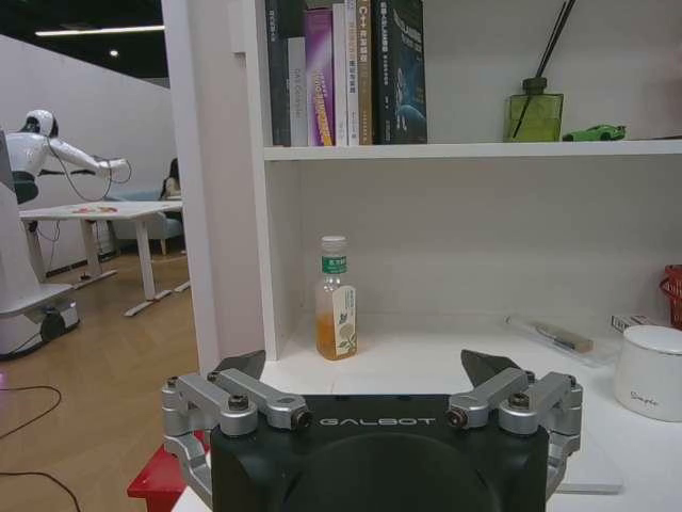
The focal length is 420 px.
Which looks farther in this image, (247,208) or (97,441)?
(97,441)

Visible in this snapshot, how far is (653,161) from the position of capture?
0.783 meters

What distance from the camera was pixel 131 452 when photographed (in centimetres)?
162.0

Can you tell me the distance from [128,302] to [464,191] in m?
3.229

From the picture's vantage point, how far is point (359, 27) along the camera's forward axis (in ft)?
1.985

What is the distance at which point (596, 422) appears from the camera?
0.524 meters

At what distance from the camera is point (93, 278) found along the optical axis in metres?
3.976

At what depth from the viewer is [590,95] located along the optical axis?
76.9 centimetres

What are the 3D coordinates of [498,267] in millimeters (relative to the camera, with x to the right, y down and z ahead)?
(321, 9, 864)

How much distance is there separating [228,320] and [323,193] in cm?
36.8

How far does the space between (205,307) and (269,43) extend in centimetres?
57.5

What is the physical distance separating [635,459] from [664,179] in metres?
0.575

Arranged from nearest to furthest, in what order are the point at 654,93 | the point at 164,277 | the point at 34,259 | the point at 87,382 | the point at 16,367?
the point at 654,93
the point at 87,382
the point at 16,367
the point at 34,259
the point at 164,277

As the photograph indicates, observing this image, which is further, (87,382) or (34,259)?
(34,259)

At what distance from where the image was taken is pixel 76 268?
435.6 cm

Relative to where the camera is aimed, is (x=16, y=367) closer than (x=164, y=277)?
Yes

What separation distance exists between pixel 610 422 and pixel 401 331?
375mm

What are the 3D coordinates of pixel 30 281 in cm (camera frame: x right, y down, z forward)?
(-188.4, 11.0, 251.8)

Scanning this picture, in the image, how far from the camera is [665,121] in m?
0.763

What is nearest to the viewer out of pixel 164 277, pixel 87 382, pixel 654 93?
pixel 654 93

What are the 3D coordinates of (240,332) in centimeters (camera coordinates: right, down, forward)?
(-23.6, 16.1, 97.2)

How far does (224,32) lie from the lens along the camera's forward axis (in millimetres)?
820

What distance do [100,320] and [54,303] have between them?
0.357 metres
